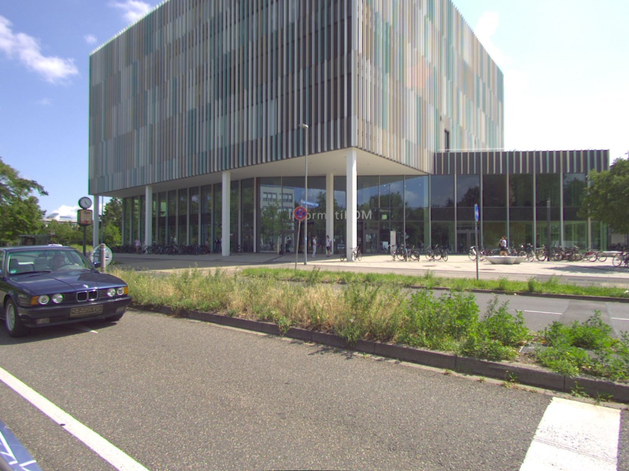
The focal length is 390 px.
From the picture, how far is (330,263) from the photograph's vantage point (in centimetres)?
2872

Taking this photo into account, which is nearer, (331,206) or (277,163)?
(277,163)

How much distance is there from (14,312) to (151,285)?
3090 millimetres

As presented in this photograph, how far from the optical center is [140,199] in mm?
55905

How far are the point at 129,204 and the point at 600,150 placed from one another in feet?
190

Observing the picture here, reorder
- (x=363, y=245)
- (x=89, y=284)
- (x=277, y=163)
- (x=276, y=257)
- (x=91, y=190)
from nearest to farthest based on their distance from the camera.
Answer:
1. (x=89, y=284)
2. (x=277, y=163)
3. (x=276, y=257)
4. (x=363, y=245)
5. (x=91, y=190)

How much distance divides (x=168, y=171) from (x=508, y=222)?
35.7m

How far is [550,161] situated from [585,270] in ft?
80.1

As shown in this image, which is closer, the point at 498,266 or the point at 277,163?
the point at 498,266

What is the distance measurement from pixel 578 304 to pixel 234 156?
1207 inches

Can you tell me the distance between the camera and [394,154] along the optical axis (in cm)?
3310

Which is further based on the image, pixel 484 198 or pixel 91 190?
pixel 91 190

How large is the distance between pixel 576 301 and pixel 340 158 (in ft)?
75.4

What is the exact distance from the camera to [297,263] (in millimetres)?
28885

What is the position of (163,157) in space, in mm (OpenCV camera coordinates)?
(-16764, -8420, 43185)

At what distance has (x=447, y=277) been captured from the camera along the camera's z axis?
1685 cm

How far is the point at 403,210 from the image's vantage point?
39800 mm

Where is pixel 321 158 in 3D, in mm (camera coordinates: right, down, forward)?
(555, -6005, 31591)

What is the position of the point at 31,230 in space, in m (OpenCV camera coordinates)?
(-50.28, -0.87, 68.68)

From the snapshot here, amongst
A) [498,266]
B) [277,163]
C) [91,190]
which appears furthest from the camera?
[91,190]

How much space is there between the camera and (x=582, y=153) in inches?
1513

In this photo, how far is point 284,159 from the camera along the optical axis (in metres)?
32.2

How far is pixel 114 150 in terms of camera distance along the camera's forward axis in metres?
50.7
